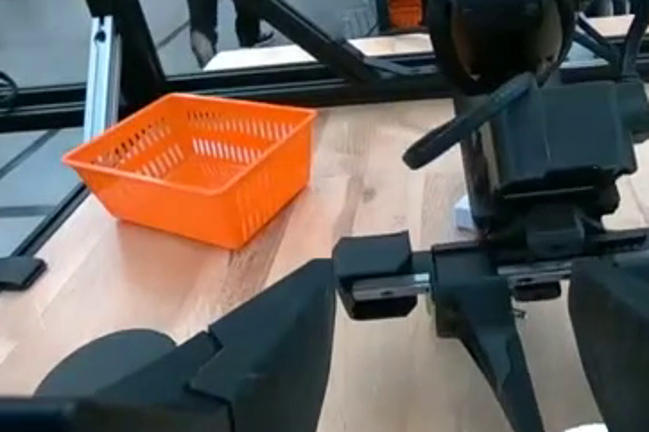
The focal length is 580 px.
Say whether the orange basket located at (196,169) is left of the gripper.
Yes.
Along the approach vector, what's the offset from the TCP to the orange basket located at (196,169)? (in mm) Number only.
364
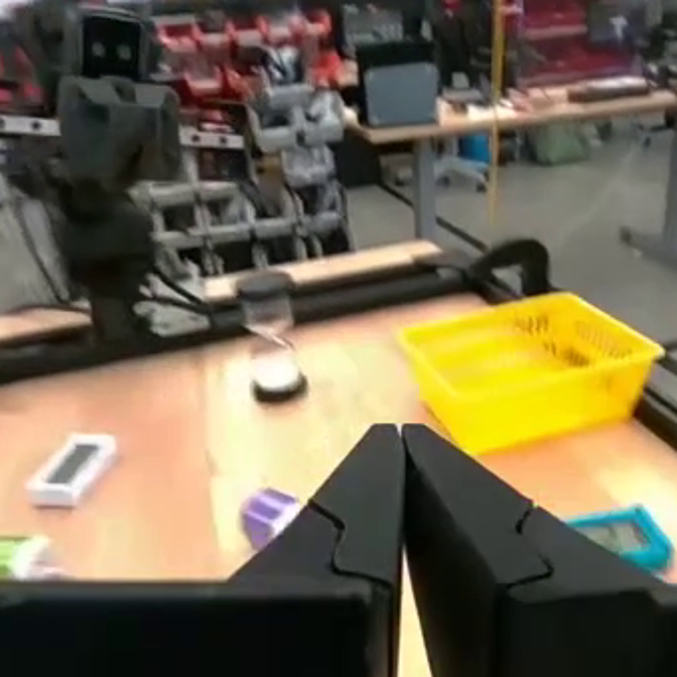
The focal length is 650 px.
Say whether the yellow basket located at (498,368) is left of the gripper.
No.
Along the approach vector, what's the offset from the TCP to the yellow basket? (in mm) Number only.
383
